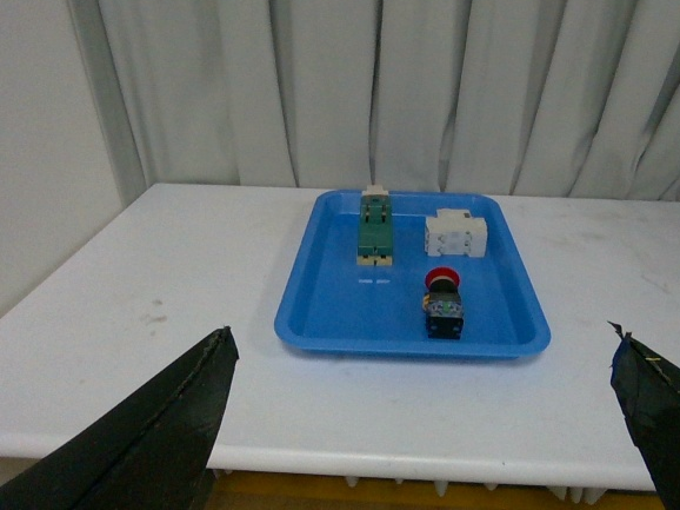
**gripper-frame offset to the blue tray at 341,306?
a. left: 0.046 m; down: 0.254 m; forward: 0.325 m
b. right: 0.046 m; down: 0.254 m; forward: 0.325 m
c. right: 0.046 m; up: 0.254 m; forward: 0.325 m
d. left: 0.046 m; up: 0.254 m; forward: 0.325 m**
a

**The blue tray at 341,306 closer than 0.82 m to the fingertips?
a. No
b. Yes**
b

